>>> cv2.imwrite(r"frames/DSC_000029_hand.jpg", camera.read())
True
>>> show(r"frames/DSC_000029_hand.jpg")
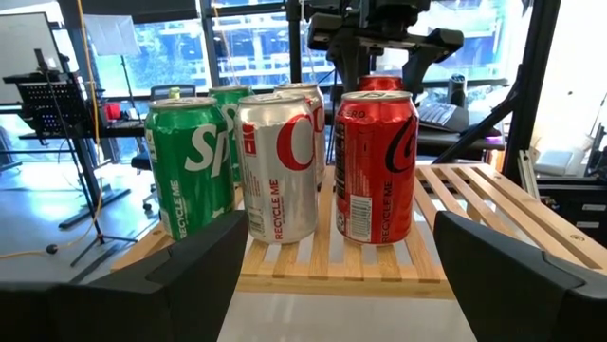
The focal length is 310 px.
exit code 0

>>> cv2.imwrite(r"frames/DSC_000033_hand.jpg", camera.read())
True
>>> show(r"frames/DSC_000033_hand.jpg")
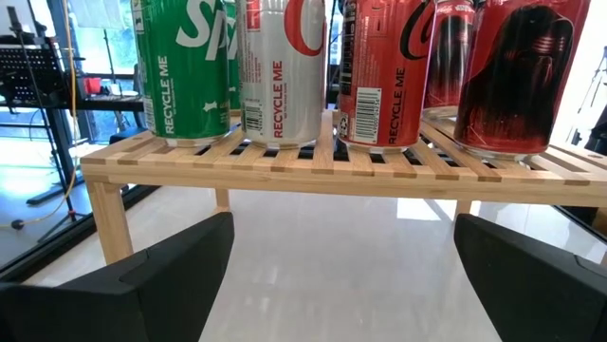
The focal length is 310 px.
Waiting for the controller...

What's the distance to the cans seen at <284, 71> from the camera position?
Around 21.5 centimeters
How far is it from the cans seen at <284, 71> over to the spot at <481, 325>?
Around 30.8 centimeters
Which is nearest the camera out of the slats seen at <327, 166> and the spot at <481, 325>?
The slats seen at <327, 166>
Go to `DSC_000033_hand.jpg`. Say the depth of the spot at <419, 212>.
Around 53.5 centimeters
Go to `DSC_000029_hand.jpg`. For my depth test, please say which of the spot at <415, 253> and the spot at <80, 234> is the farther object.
The spot at <80, 234>
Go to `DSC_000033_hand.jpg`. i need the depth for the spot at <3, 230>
Around 205.0 centimeters
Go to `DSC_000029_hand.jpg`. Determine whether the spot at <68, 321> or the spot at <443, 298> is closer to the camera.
The spot at <68, 321>
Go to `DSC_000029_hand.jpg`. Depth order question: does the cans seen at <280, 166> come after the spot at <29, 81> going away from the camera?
No
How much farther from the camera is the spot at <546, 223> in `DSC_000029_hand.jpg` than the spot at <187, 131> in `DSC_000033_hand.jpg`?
5.1 centimeters
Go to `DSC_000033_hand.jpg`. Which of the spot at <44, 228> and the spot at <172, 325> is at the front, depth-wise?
The spot at <172, 325>
